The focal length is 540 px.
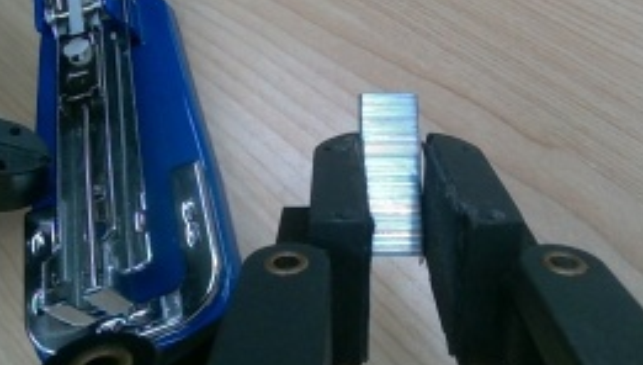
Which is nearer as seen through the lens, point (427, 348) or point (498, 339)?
point (498, 339)

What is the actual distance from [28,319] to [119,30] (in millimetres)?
93

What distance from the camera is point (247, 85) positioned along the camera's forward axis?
19.2 centimetres

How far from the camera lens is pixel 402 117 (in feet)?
0.32

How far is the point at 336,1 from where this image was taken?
205 millimetres

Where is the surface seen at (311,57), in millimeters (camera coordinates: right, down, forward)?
(-3, -46, 194)

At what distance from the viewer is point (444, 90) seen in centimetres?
18.1

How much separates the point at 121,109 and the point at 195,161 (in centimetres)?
2.6

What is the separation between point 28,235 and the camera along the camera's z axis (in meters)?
0.16

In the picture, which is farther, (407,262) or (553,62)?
(553,62)

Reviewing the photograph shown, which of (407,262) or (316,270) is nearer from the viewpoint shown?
(316,270)

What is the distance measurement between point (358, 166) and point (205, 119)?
0.367 feet

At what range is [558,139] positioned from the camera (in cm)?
16.7

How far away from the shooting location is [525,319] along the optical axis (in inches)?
2.61

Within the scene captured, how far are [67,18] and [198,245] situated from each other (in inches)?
3.49

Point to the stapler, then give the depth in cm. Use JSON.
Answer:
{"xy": [163, 164], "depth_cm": 16.5}

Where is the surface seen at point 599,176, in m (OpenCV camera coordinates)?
(0.086, -0.002, 0.160)

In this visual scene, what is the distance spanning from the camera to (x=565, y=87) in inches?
6.91
